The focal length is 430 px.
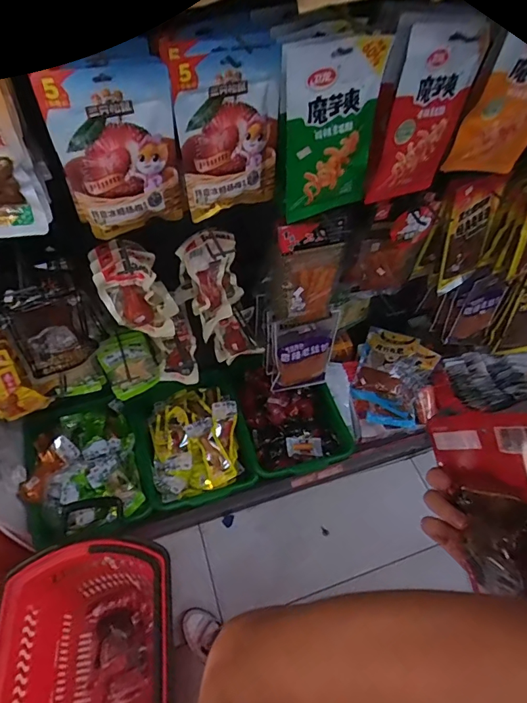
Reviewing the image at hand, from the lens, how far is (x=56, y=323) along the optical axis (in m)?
0.75

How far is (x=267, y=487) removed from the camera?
130.5 cm

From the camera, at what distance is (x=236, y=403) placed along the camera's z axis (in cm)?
128.3

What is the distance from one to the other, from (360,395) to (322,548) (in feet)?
1.60

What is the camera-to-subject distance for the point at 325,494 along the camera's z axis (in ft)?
4.32

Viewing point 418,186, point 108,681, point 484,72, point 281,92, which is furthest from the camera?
point 108,681

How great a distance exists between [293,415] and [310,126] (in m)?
0.90

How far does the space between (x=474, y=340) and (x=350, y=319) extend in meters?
0.37

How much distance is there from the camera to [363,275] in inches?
37.09

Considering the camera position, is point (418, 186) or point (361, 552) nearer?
point (418, 186)

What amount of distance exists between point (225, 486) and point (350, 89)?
0.95 m

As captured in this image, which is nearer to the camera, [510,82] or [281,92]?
[281,92]

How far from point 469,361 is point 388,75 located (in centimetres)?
87.6

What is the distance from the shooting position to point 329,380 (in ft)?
4.36

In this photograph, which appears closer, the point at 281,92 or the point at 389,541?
the point at 281,92

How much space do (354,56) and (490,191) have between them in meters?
0.43

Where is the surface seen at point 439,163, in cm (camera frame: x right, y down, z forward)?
(31.1, -33.2, 76.1)

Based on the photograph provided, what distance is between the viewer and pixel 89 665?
1.10 metres

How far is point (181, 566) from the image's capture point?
1318 mm

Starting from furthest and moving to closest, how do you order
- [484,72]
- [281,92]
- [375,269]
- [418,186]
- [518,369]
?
[518,369] → [375,269] → [418,186] → [484,72] → [281,92]

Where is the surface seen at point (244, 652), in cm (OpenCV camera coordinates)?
(-1.0, 15.6, 22.3)

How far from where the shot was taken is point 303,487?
1.31 meters

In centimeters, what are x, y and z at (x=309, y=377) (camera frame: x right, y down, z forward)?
(11.9, 6.7, 110.6)
